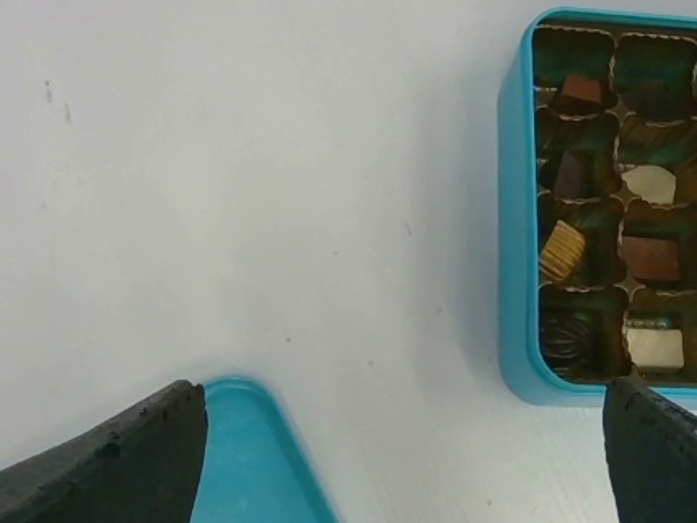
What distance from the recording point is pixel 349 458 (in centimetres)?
32.8

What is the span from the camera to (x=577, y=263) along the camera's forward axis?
0.324m

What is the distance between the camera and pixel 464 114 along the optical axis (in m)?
0.379

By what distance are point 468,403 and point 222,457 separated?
0.389 feet

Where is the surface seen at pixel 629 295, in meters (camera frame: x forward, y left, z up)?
(0.297, -0.123, -0.015)

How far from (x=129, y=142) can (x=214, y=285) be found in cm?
8.9

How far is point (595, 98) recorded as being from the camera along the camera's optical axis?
335mm

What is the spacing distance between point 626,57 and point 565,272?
0.112 metres

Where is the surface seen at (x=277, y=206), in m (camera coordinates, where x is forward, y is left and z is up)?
(0.364, 0.035, 0.027)

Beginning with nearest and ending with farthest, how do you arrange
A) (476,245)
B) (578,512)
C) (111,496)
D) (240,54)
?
(111,496), (578,512), (476,245), (240,54)

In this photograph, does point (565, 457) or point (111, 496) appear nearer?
point (111, 496)

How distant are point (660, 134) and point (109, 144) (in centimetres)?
27.5

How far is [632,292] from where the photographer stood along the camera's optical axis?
11.68 inches

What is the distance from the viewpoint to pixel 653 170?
0.342m

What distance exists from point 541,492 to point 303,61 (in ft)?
0.834

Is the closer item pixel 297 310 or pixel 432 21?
pixel 297 310

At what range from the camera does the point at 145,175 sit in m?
0.369

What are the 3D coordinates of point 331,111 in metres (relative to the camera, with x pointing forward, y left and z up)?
(0.379, 0.008, 0.078)

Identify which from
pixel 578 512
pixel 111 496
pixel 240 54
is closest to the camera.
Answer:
pixel 111 496

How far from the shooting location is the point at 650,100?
345 millimetres

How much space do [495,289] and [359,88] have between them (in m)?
0.130

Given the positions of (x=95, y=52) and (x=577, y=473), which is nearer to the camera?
(x=577, y=473)

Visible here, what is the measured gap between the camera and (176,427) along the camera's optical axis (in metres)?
0.130
